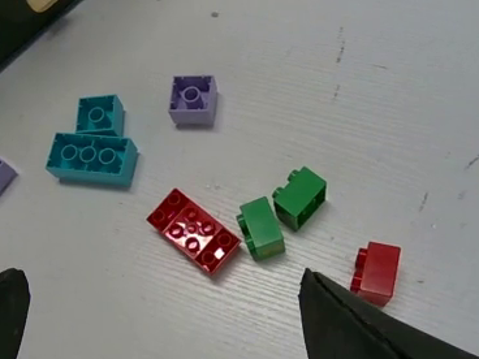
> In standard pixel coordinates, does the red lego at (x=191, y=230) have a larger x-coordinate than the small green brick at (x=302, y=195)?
no
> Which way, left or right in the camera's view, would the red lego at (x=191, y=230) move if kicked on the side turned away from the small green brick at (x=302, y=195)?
right
